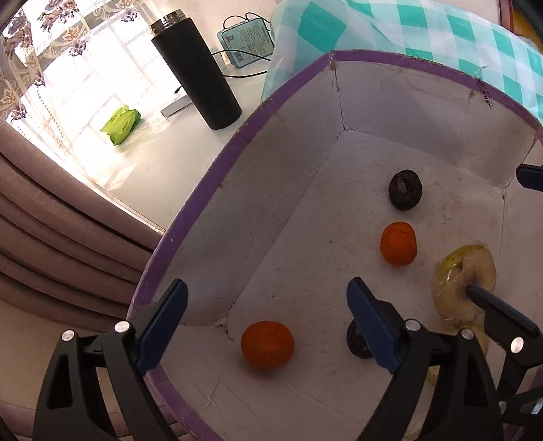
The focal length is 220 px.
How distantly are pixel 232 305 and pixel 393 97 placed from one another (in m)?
0.283

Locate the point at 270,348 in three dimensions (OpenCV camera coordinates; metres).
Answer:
(-0.001, 0.100, 0.150)

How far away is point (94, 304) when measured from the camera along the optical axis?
421 mm

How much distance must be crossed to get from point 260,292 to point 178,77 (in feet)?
1.023

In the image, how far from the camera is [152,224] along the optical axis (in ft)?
0.952

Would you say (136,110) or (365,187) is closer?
(365,187)

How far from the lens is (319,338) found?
6.74 inches

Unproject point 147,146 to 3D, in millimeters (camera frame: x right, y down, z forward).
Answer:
(-284, -170, 422)

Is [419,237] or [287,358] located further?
[419,237]

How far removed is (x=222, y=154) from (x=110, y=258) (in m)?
0.512

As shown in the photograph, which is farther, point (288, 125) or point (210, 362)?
point (288, 125)

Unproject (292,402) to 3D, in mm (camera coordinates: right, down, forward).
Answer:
(19, 155, 138)

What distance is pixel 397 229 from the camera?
15.9cm

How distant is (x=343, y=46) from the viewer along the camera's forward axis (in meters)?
0.193

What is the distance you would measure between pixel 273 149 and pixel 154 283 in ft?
0.458

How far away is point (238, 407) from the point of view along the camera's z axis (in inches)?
4.07

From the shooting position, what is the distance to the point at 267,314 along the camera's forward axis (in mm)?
196

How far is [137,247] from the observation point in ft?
1.763

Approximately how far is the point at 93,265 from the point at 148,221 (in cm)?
29.6

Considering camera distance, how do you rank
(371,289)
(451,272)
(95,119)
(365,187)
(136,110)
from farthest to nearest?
1. (95,119)
2. (136,110)
3. (365,187)
4. (371,289)
5. (451,272)

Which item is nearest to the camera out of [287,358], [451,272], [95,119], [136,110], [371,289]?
[451,272]

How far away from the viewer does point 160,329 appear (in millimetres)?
75

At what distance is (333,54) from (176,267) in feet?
0.791
